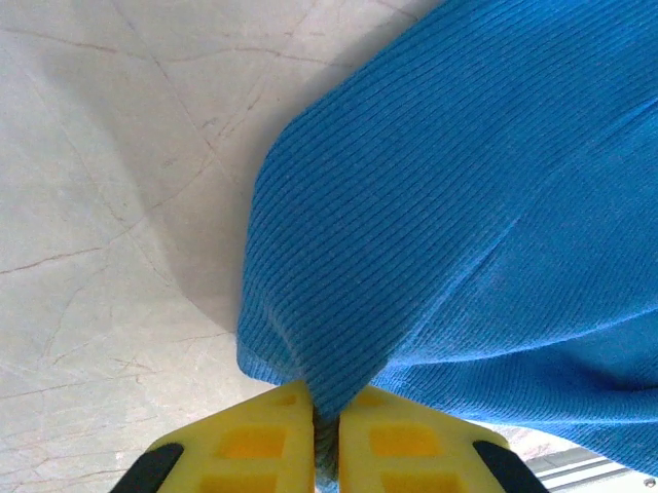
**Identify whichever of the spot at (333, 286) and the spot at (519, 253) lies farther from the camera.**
It would be the spot at (519, 253).

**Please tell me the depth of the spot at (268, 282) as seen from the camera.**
About 84 millimeters.

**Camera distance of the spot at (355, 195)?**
I'd estimate 80 millimeters.

